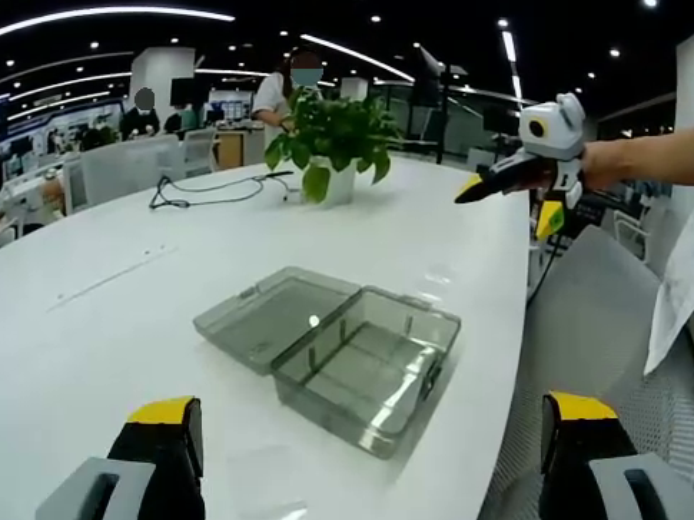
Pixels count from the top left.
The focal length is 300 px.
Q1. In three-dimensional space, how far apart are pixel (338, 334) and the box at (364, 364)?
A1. Approx. 42 mm

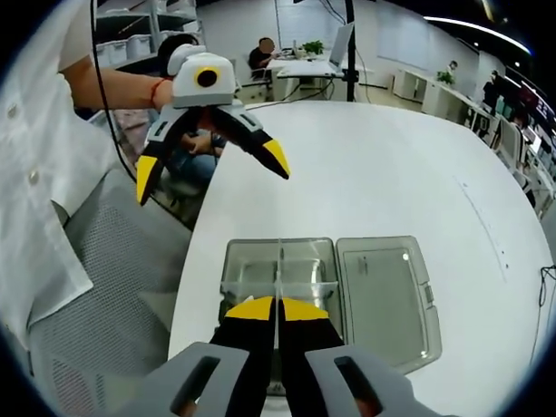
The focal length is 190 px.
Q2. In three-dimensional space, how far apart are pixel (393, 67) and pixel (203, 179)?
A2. Approx. 5145 mm

